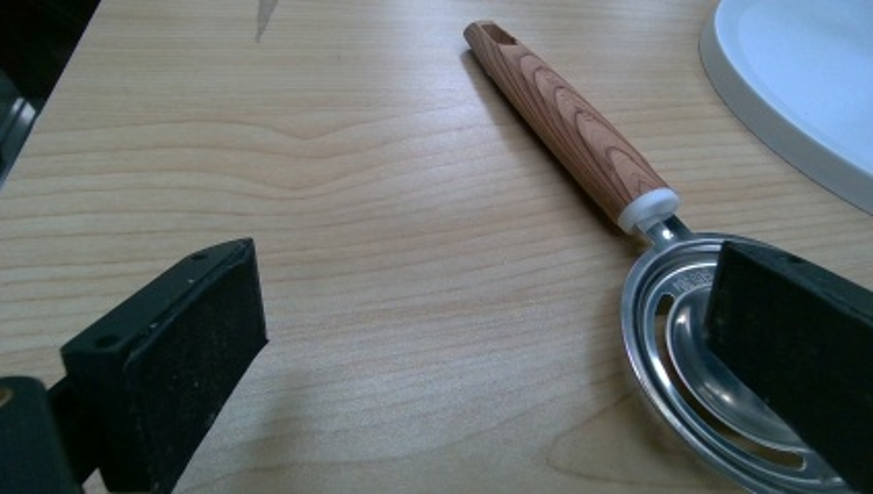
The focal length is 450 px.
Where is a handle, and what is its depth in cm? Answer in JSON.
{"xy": [610, 169], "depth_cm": 13.6}
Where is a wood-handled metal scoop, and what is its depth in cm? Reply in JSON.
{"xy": [717, 414], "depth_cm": 10.4}
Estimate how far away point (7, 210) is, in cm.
13.1
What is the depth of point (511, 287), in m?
0.130
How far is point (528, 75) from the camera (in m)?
0.167
